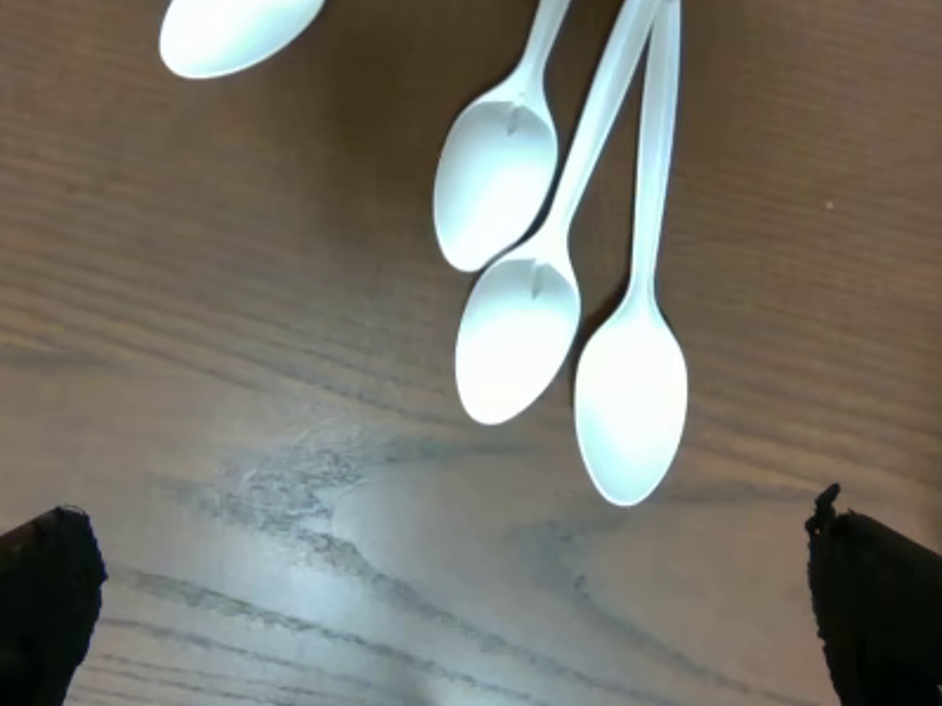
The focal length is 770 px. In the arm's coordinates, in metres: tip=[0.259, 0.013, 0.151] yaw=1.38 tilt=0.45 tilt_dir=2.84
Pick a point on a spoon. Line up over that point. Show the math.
Spoon: pixel (522, 312)
Going straight down, the gripper lands at: (417, 376)
Error right in the image ≈ 0.034 m
Error up in the image ≈ 0.022 m
Image right, in the arm's axes = (cos(yaw), sin(yaw)) = (cos(1.38), sin(1.38)) = (0.190, 0.982)
Image up, in the arm's axes = (-sin(yaw), cos(yaw)) = (-0.982, 0.190)
Move = error right * image right + error up * image up = 0.034 * (0.190, 0.982) + 0.022 * (-0.982, 0.190) = (-0.015, 0.038) m
Goal = tip + move = (0.259, 0.013) + (-0.015, 0.038) = (0.244, 0.051) m
Distance to move = sqrt((-0.015)^2 + 0.038^2) = 0.041 m
Lined up to begin with (within 0.02 m)? 0.041 >= 0.02, so no
